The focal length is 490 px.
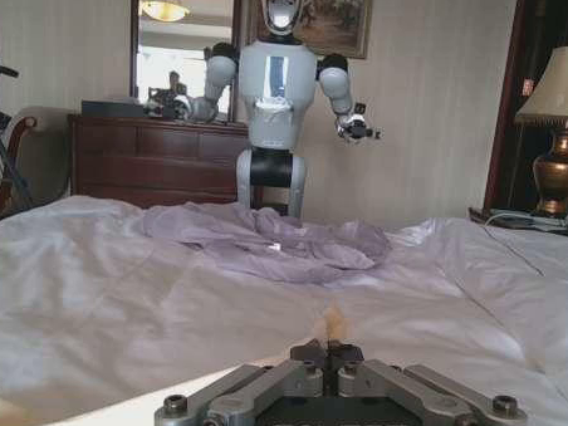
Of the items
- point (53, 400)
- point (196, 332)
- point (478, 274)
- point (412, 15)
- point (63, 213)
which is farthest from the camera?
point (412, 15)

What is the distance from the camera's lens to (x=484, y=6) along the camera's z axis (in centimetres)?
326.7

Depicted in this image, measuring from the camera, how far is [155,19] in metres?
3.25

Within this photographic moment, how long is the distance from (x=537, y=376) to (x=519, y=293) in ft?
0.77

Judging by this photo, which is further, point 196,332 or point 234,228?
point 234,228

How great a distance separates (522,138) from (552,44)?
0.61 meters

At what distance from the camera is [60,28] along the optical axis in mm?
3300

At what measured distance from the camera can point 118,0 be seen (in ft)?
10.73

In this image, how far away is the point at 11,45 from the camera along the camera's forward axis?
331.9cm

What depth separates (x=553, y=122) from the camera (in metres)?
2.09

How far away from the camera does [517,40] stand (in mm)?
3194

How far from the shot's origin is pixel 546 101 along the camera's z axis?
6.789 feet

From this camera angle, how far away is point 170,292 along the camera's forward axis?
2.687 ft

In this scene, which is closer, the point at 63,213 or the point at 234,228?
the point at 234,228

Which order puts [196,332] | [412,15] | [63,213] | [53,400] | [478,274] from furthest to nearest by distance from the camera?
[412,15]
[63,213]
[478,274]
[196,332]
[53,400]

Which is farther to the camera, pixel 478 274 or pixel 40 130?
pixel 40 130

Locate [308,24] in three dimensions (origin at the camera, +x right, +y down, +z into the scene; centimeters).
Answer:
(16.4, -123.7, 330.3)

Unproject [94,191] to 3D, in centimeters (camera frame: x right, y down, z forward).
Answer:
(-113.6, -12.6, 300.7)

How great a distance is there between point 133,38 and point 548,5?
265.5 centimetres

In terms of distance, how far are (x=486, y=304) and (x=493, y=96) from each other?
2902mm

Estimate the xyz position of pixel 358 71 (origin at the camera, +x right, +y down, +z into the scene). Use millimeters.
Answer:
(508, -958, 3373)

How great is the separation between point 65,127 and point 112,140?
305 millimetres

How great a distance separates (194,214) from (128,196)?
2.00 meters
